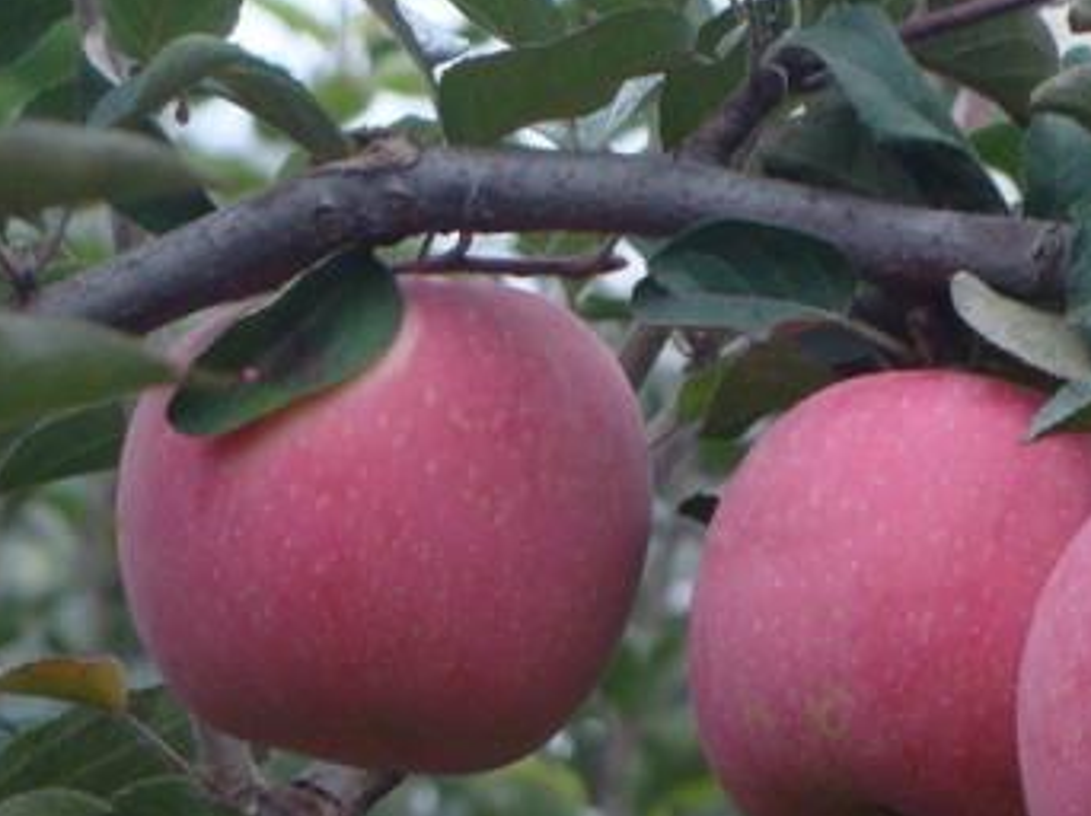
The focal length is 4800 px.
[request] Checking: how far is the thick branch at (531, 205) from my camera right now?
(A) 49.6 inches (B) 81.8 inches (C) 18.2 inches (D) 30.1 inches
[reply] D
